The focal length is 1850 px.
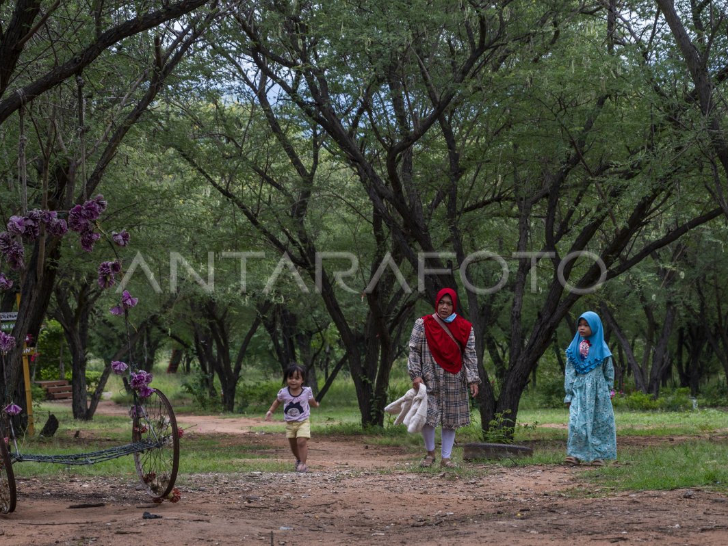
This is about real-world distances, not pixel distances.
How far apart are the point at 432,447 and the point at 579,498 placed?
20.2 feet

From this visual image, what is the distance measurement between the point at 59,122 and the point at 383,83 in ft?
25.0

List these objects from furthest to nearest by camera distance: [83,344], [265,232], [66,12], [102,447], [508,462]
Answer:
[83,344], [265,232], [102,447], [508,462], [66,12]

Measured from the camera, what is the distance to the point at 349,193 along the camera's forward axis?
3519 cm

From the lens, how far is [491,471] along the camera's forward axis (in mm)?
19690

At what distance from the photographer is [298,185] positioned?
32.7 m

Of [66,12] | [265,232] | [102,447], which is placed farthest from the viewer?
[265,232]

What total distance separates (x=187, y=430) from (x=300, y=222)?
8.70 m

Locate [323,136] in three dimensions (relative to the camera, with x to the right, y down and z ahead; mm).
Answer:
(-677, -2310, 31296)

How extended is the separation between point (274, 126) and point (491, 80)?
23.4ft

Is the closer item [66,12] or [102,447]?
[66,12]

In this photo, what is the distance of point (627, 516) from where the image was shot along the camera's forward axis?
12.4 m

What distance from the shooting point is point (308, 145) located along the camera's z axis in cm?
3353

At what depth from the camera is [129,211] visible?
32930 millimetres

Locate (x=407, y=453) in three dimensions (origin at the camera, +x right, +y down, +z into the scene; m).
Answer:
(0.64, 2.64, 27.13)

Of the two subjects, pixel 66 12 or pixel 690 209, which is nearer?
pixel 66 12

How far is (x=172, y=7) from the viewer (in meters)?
14.0

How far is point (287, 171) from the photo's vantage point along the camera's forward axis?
33.6 meters

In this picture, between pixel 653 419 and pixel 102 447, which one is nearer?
pixel 102 447

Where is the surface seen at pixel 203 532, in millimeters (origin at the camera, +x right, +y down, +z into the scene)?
(-996, 1612, 11483)

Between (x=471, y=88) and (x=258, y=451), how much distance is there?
7.20m

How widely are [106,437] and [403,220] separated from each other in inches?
277

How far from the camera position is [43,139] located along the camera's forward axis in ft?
84.5
